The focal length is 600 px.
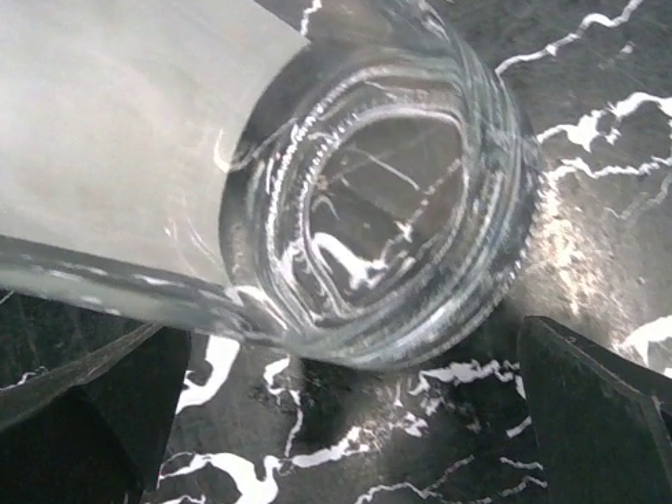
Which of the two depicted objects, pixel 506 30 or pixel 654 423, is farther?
pixel 506 30

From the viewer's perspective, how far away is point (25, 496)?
0.261 feet

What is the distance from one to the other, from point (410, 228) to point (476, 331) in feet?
0.14

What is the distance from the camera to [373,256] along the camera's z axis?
175 mm

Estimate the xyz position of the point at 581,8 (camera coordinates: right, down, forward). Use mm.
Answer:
(79, -78, 187)

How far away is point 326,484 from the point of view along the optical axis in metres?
0.20

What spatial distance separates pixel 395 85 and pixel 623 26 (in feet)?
0.25

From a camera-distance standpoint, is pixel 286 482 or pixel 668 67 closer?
pixel 668 67

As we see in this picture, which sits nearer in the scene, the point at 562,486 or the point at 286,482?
the point at 562,486

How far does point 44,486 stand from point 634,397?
0.282ft

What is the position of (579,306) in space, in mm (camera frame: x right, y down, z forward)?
(75, 17, 180)

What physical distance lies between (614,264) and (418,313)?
0.207 feet

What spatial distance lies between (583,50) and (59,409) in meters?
0.18

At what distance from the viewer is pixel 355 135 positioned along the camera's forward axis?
17.5 cm

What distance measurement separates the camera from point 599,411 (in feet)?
0.32

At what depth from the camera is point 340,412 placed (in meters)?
0.20

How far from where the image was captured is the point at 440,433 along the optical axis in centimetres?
18.8

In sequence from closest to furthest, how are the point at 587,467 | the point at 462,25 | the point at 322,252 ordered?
the point at 587,467
the point at 322,252
the point at 462,25

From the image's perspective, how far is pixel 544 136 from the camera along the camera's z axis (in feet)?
0.61

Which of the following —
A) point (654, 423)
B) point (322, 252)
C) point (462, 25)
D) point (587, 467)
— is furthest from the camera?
point (462, 25)

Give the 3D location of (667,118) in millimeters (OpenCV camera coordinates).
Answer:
(102, -41, 177)

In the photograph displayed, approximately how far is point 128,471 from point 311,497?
0.10 m

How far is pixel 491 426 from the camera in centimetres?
18.4
